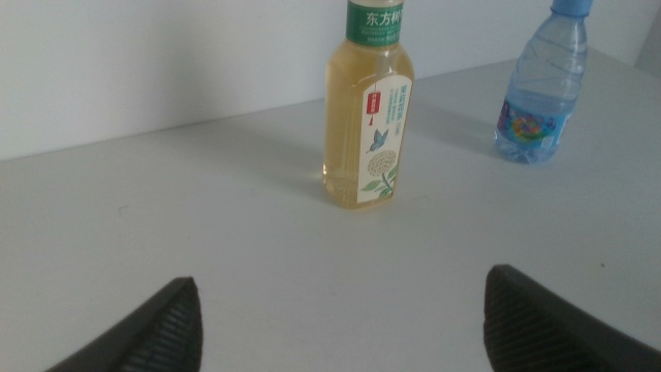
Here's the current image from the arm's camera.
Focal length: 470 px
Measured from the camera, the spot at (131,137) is 51 cm away.
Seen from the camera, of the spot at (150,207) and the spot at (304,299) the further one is the spot at (150,207).
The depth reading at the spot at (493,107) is 60 cm.
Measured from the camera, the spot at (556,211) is 44 cm away.
